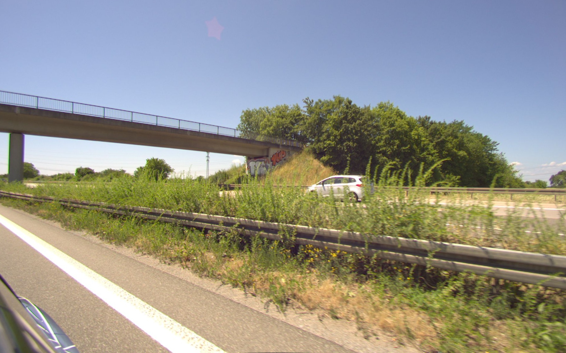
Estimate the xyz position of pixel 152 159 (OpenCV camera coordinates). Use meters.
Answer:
(-22.95, -2.90, 53.67)

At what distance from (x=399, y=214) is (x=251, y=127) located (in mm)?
59109

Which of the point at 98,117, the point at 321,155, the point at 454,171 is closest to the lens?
the point at 98,117

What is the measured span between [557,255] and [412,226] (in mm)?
1266

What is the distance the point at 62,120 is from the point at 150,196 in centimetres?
2341

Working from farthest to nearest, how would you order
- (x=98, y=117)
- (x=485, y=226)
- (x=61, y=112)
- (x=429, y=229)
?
(x=98, y=117)
(x=61, y=112)
(x=429, y=229)
(x=485, y=226)

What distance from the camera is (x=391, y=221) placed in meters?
3.87

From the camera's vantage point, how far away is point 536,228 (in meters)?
2.92

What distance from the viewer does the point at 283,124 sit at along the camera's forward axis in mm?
54348

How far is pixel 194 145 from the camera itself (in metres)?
35.4

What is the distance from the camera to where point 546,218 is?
269cm

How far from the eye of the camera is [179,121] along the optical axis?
1268 inches

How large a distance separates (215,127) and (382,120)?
2431cm

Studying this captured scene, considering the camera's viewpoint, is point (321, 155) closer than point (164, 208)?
No

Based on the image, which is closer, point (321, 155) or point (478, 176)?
point (321, 155)

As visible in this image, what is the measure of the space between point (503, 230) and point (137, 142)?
1311 inches

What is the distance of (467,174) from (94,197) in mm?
73929

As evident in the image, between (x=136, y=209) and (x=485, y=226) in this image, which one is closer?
(x=485, y=226)

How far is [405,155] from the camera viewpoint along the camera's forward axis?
139ft

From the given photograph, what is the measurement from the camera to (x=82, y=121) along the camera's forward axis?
2600cm

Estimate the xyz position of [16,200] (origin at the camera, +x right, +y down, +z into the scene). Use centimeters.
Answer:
(-1408, 132, 1583)

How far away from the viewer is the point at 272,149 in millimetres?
41104

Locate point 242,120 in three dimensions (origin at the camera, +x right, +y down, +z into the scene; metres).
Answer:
(-7.45, -11.13, 60.72)
